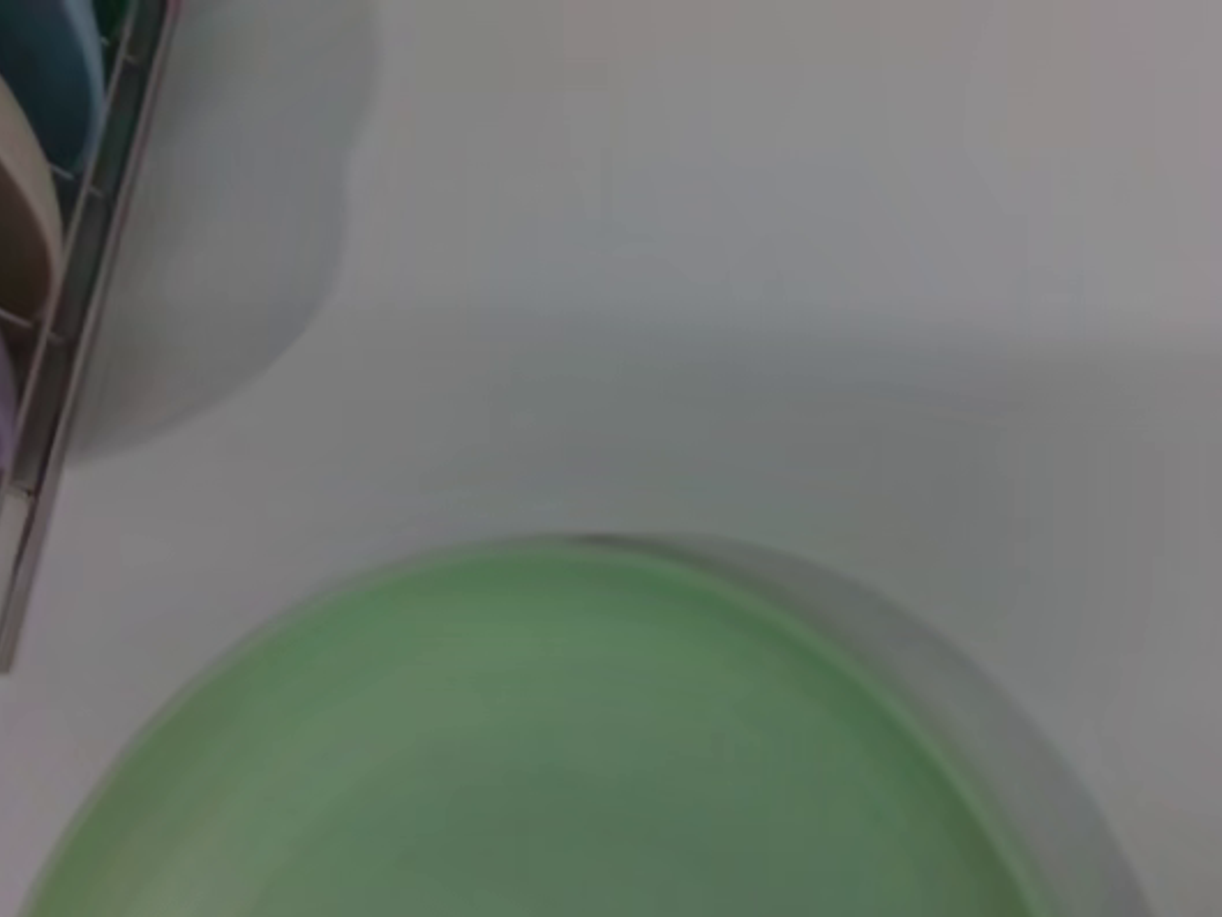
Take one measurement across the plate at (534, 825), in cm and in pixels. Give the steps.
Actual span: about 16.6 cm
Edges: (77, 825), (999, 825)
Apparent span = 999 - 77 = 922 px
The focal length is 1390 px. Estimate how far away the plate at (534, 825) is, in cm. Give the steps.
Depth = focal length * actual span / apparent span = 1390 * 16.6 / 922 = 25.0 cm
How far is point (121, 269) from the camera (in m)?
0.308
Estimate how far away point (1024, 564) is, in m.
0.241
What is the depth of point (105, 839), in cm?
25.8
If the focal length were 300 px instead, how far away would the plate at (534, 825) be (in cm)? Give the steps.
Depth = focal length * actual span / apparent span = 300 * 16.6 / 922 = 5.4 cm
